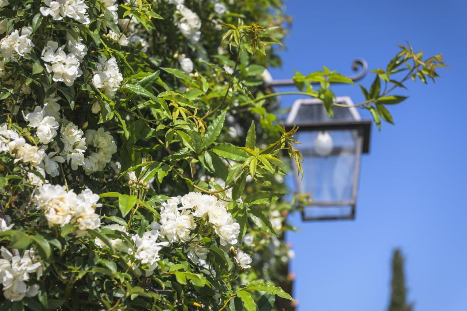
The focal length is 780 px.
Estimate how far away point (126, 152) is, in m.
1.99
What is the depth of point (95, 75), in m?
1.85
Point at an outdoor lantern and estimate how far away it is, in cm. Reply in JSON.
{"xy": [329, 156], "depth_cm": 298.3}
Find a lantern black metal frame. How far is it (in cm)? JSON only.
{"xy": [330, 126], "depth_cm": 290.3}
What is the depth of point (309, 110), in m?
2.96
